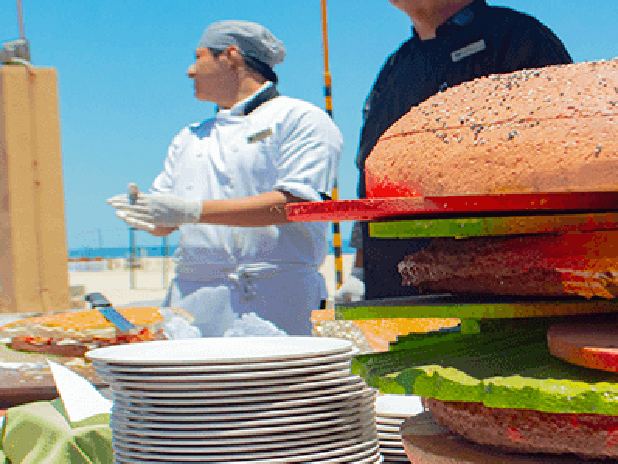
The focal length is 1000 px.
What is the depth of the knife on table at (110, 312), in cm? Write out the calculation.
Edge pixels: (88, 293), (131, 330)
Physical size ≈ 12.2 cm
Size in pixels = √((131 - 88)² + (330 - 293)²) = 57 px
Distance = focal length × physical size / size in pixels = 1000 × 12.2 / 57 = 214.0 cm
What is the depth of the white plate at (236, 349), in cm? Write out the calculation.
Edge pixels: (85, 355), (352, 347)
Physical size ≈ 35.4 cm
Size in pixels = √((352 - 85)² + (355 - 347)²) = 267 px
Distance = focal length × physical size / size in pixels = 1000 × 35.4 / 267 = 132.6 cm
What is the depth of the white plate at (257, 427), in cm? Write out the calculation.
Edge pixels: (109, 425), (372, 427)
Physical size ≈ 31.0 cm
Size in pixels = √((372 - 109)² + (427 - 425)²) = 263 px
Distance = focal length × physical size / size in pixels = 1000 × 31.0 / 263 = 117.9 cm
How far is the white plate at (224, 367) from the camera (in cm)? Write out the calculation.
Edge pixels: (95, 364), (352, 364)
Physical size ≈ 30.5 cm
Size in pixels = 352 - 95 = 257 px
Distance = focal length × physical size / size in pixels = 1000 × 30.5 / 257 = 118.7 cm
